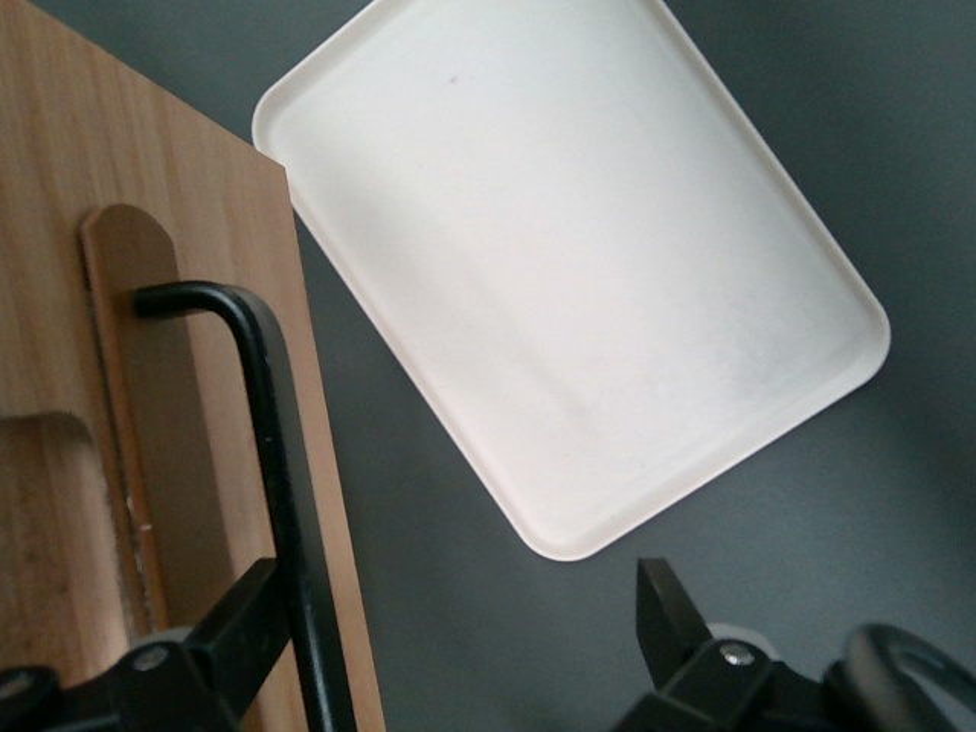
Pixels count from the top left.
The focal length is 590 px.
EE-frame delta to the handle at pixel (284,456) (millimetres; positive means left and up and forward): 40, 34, -11
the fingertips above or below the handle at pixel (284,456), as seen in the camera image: below
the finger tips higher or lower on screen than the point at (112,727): higher
